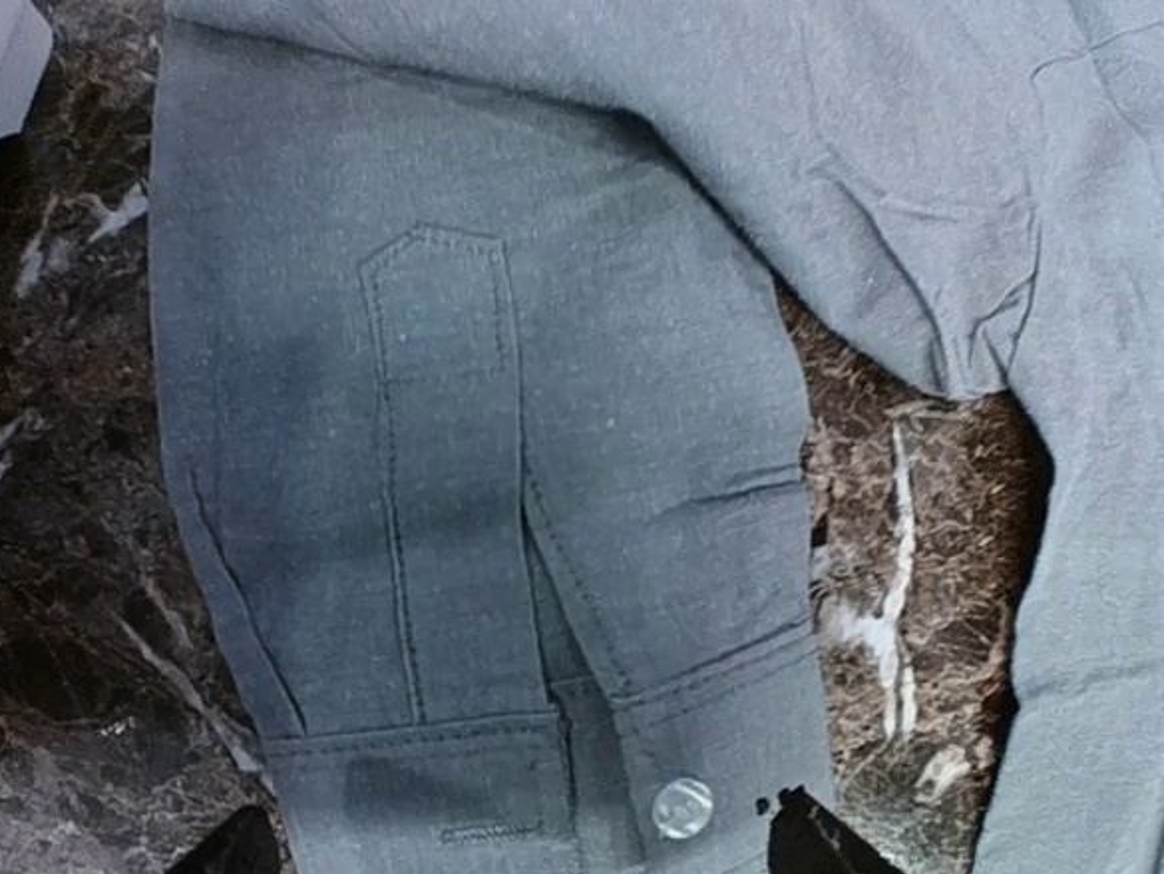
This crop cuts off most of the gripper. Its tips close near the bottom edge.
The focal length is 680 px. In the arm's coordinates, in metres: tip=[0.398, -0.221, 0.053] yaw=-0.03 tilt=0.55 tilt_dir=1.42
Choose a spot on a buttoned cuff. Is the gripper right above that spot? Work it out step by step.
Buttoned cuff: at (466, 819)
Where the gripper would land: (512, 776)
Error right in the image ≈ -0.010 m
Error up in the image ≈ -0.009 m
Image right, in the arm's axes = (cos(yaw), sin(yaw)) = (cos(-0.03), sin(-0.03)) = (1.000, -0.030)
Image up, in the arm's axes = (-sin(yaw), cos(yaw)) = (0.030, 1.000)
Move = error right * image right + error up * image up = -0.010 * (1.000, -0.030) + (-0.009) * (0.030, 1.000) = (-0.010, -0.009) m
New position = tip + move = (0.398, -0.221) + (-0.010, -0.009) = (0.388, -0.230) m
Distance to move = sqrt((-0.010)^2 + (-0.009)^2) = 0.013 m
Lined up (within 0.02 m)? 0.013 < 0.02, so yes
